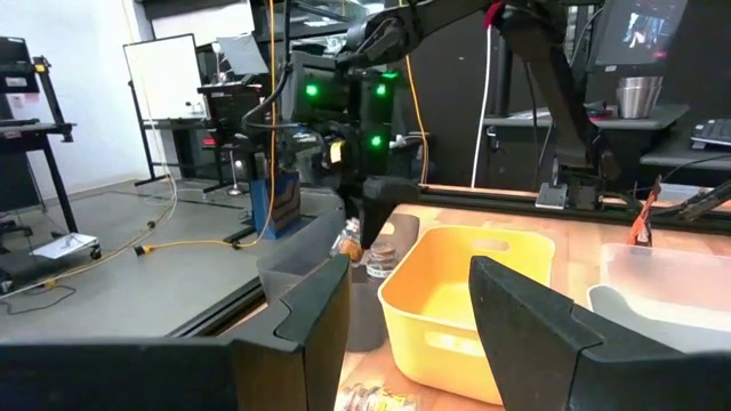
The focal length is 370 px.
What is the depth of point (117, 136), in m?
4.192
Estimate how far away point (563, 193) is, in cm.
76.0
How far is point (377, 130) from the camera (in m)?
0.440
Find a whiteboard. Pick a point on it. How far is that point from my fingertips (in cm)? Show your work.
Where the fingertips would meet: at (403, 274), depth ≈ 11.0 cm
Whiteboard: at (161, 58), depth ≈ 365.5 cm
Ahead = object depth − fingertip depth = 365.5 − 11.0 = 354.5 cm
Right of the fingertips ≈ -207.8 cm
Down from the fingertips ≈ -152.6 cm
Straight-line distance = √(ahead² + right² + down²) = √(354.5² + (-207.8)² + (-152.6)²) = 438.3 cm
